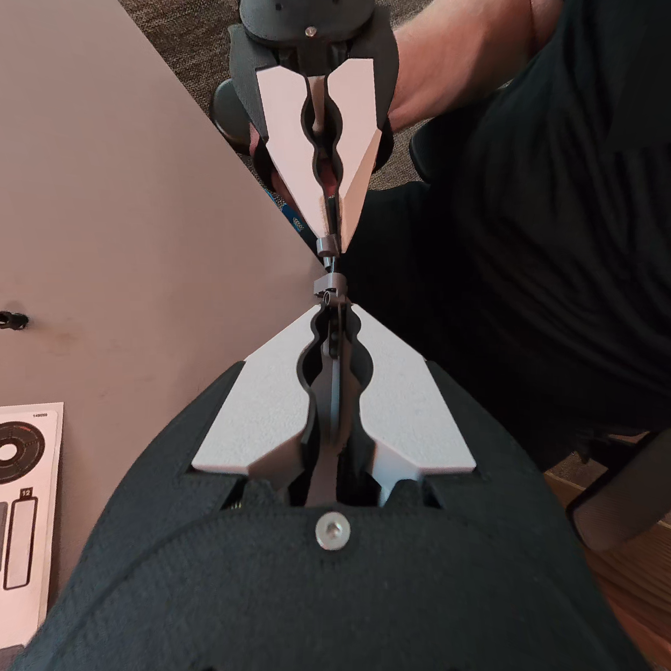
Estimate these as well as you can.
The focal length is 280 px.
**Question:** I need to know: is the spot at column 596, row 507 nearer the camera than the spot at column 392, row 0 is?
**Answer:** yes

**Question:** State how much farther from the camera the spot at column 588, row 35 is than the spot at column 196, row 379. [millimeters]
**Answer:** 37

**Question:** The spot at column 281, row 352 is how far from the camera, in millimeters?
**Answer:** 98

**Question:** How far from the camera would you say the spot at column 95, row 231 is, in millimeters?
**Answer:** 130

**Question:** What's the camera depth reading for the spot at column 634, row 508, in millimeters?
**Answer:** 388

